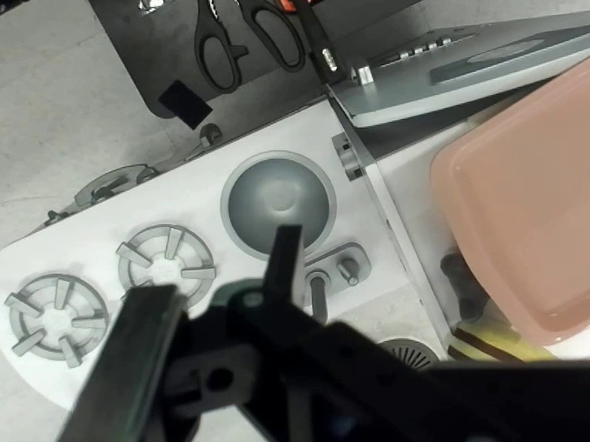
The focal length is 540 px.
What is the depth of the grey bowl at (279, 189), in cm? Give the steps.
Real span ~ 15.9 cm
Opposite edges: (221, 211), (334, 195)
Span in the image = sqrt((334 - 221)**2 + (211 - 195)**2) = 114 px
Depth = focal length * real span / span in the image = 540 * 15.9 / 114 = 75.3 cm
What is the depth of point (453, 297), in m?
0.400
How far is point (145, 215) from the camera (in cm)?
75.5
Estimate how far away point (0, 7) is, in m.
0.402
